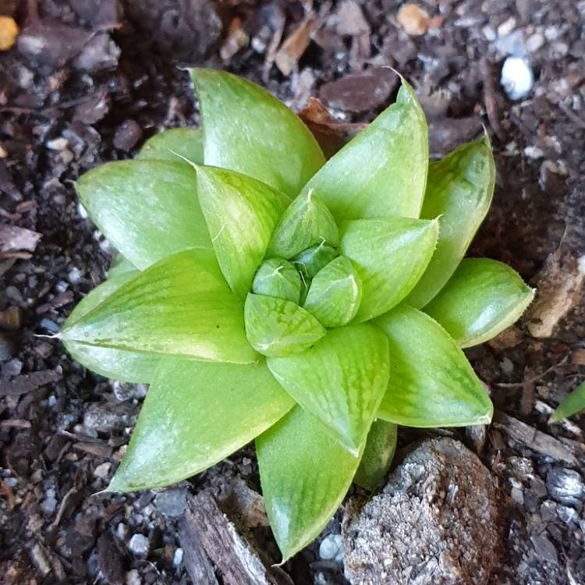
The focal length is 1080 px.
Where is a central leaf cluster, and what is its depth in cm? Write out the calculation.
Location: (300, 281)
Edges: (280, 355), (322, 203)
Apparent size = √((322 - 280)² + (355 - 203)²) = 158 px
True size ≈ 2.2 cm
Depth = focal length × true size / apparent size = 1080 × 2.2 / 158 = 15.0 cm
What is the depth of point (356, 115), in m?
0.212
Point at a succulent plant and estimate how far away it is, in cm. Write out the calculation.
Location: (290, 296)
Edges: (87, 366), (485, 214)
Apparent size = √((485 - 87)² + (366 - 214)²) = 426 px
True size ≈ 6.1 cm
Depth = focal length × true size / apparent size = 1080 × 6.1 / 426 = 15.5 cm
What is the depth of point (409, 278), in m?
0.151
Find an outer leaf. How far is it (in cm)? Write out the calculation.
Location: (170, 313)
Edges: (65, 323), (242, 310)
Apparent size = √((242 - 65)² + (323 - 310)²) = 177 px
True size ≈ 2.4 cm
Depth = focal length × true size / apparent size = 1080 × 2.4 / 177 = 14.6 cm
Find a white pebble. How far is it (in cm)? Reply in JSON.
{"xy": [516, 77], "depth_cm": 21.3}
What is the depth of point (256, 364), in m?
0.156
